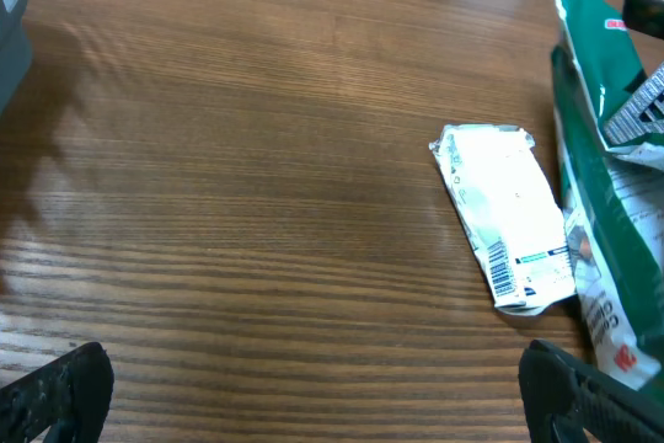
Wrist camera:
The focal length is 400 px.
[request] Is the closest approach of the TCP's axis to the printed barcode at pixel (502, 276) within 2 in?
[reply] no
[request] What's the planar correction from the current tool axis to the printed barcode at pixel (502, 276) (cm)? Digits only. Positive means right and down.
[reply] [10.5, 5.5]
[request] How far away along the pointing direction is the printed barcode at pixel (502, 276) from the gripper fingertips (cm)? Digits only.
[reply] 12.0
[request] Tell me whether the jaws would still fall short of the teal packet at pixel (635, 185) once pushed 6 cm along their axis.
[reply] yes
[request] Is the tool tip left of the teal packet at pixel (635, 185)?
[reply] yes
